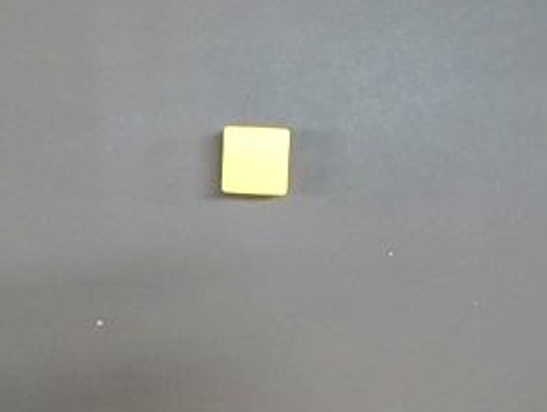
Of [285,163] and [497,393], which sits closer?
[285,163]

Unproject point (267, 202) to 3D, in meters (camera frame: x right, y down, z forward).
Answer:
(-0.005, -0.002, 0.612)

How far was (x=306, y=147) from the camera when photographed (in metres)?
0.612

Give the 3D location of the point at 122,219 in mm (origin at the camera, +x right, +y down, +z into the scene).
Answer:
(-123, 11, 606)

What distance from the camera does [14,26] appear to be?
593mm

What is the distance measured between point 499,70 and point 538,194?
104 millimetres

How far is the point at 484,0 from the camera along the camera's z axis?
2.005 ft

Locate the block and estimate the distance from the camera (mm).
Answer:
(256, 163), 563 mm

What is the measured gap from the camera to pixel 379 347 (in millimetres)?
623

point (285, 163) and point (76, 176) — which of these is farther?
point (76, 176)

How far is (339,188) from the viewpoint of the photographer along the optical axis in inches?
24.22

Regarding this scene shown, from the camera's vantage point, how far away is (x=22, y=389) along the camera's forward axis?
0.609 metres

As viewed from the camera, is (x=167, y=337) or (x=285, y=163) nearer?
(x=285, y=163)

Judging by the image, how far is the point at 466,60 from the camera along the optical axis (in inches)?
24.16

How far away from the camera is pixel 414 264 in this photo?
621 mm

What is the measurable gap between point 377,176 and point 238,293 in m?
0.147

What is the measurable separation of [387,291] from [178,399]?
197 millimetres

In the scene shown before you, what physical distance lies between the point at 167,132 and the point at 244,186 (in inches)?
3.47
